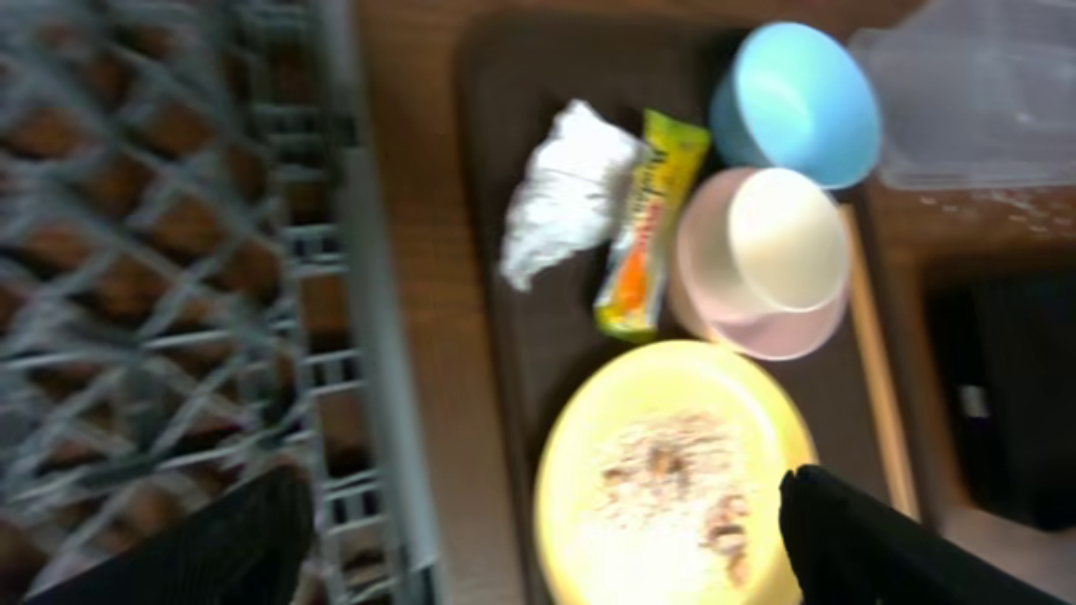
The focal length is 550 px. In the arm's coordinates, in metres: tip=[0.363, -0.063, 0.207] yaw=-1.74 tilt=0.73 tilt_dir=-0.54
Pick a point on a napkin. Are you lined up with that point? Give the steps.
Napkin: at (564, 192)
Going straight down, the gripper lands at: (417, 446)
Error right in the picture ≈ 0.075 m
Error up in the picture ≈ 0.147 m
Picture right, in the arm's axes = (cos(yaw), sin(yaw)) = (cos(-1.74), sin(-1.74)) = (-0.168, -0.986)
Picture up, in the arm's axes = (-sin(yaw), cos(yaw)) = (0.986, -0.168)
Move = error right * picture right + error up * picture up = 0.075 * (-0.168, -0.986) + 0.147 * (0.986, -0.168) = (0.132, -0.099) m
Target = tip + move = (0.363, -0.063) + (0.132, -0.099) = (0.495, -0.162) m
Length of the move = sqrt(0.132^2 + (-0.099)^2) = 0.165 m
Lined up (within 0.02 m)? 0.165 >= 0.02, so no
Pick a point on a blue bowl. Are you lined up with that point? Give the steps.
Blue bowl: at (796, 103)
Going straight down, the gripper lands at: (417, 446)
Error right in the picture ≈ 0.261 m
Error up in the picture ≈ 0.247 m
Picture right, in the arm's axes = (cos(yaw), sin(yaw)) = (cos(-1.74), sin(-1.74)) = (-0.168, -0.986)
Picture up, in the arm's axes = (-sin(yaw), cos(yaw)) = (0.986, -0.168)
Move = error right * picture right + error up * picture up = 0.261 * (-0.168, -0.986) + 0.247 * (0.986, -0.168) = (0.200, -0.299) m
Target = tip + move = (0.363, -0.063) + (0.200, -0.299) = (0.563, -0.362) m
Length of the move = sqrt(0.200^2 + (-0.299)^2) = 0.360 m
Lined up (within 0.02 m)? 0.360 >= 0.02, so no
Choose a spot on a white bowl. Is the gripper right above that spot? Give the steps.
White bowl: at (791, 244)
Going straight down, the gripper lands at: (417, 446)
Error right in the picture ≈ 0.188 m
Error up in the picture ≈ 0.110 m
Picture right, in the arm's axes = (cos(yaw), sin(yaw)) = (cos(-1.74), sin(-1.74)) = (-0.168, -0.986)
Picture up, in the arm's axes = (-sin(yaw), cos(yaw)) = (0.986, -0.168)
Move = error right * picture right + error up * picture up = 0.188 * (-0.168, -0.986) + 0.110 * (0.986, -0.168) = (0.077, -0.204) m
Target = tip + move = (0.363, -0.063) + (0.077, -0.204) = (0.440, -0.267) m
Length of the move = sqrt(0.077^2 + (-0.204)^2) = 0.218 m
Lined up (within 0.02 m)? 0.218 >= 0.02, so no
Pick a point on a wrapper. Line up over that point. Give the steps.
Wrapper: at (648, 219)
Going straight down, the gripper lands at: (417, 446)
Error right in the picture ≈ 0.126 m
Error up in the picture ≈ 0.133 m
Picture right, in the arm's axes = (cos(yaw), sin(yaw)) = (cos(-1.74), sin(-1.74)) = (-0.168, -0.986)
Picture up, in the arm's axes = (-sin(yaw), cos(yaw)) = (0.986, -0.168)
Move = error right * picture right + error up * picture up = 0.126 * (-0.168, -0.986) + 0.133 * (0.986, -0.168) = (0.110, -0.147) m
Target = tip + move = (0.363, -0.063) + (0.110, -0.147) = (0.473, -0.210) m
Length of the move = sqrt(0.110^2 + (-0.147)^2) = 0.184 m
Lined up to begin with (within 0.02 m)? 0.184 >= 0.02, so no
